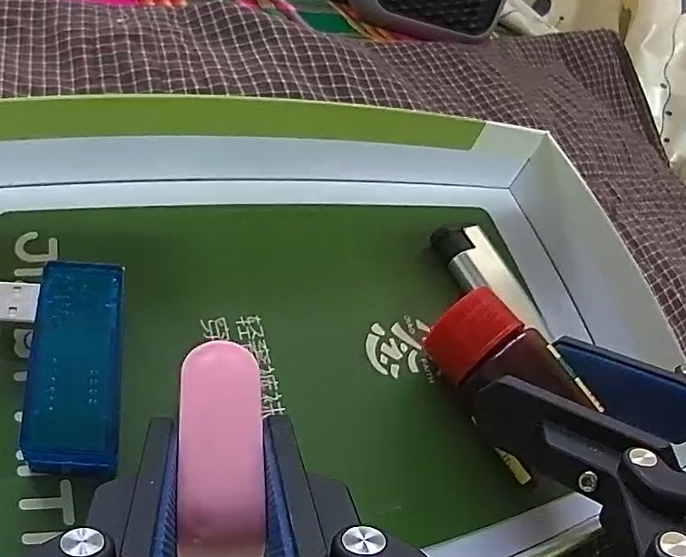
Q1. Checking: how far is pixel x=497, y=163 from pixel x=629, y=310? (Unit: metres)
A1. Best guess: 0.081 metres.

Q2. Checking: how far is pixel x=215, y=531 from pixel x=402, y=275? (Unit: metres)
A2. Best guess: 0.112 metres.

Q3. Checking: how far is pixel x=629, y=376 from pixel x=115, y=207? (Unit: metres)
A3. Best guess: 0.164 metres.

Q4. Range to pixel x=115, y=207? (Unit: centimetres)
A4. Depth: 16.3 centimetres.

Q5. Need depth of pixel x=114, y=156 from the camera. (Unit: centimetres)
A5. The depth is 15.9 centimetres.

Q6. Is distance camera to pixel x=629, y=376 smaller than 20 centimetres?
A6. yes

